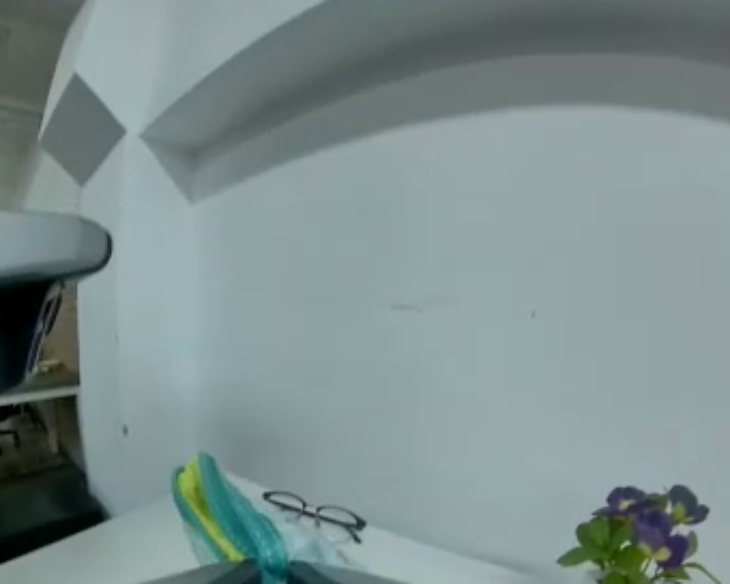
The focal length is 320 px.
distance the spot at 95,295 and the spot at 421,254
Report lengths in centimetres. ~79.6 centimetres
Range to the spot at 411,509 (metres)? ~0.439 metres
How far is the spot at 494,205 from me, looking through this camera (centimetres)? ~45.8 centimetres
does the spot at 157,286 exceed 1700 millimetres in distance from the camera no
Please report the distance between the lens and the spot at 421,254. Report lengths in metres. ~0.496 metres
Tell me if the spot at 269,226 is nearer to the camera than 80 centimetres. yes
